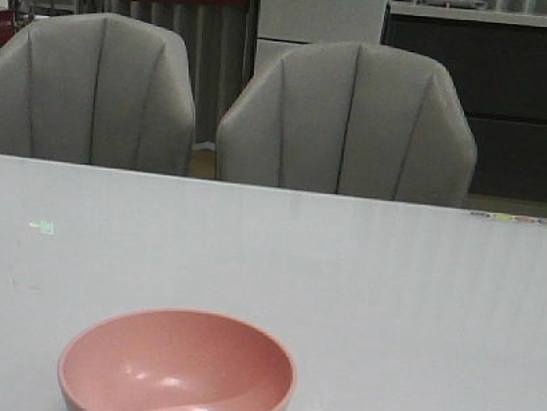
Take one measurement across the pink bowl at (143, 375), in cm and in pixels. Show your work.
Physical size ~ 13.0 cm
Edges: (64, 397), (294, 379)
Apparent size = sqrt((294 - 64)**2 + (397 - 379)**2) = 231 px
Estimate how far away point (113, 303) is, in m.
0.572
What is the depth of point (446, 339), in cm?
55.8
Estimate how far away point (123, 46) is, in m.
1.378
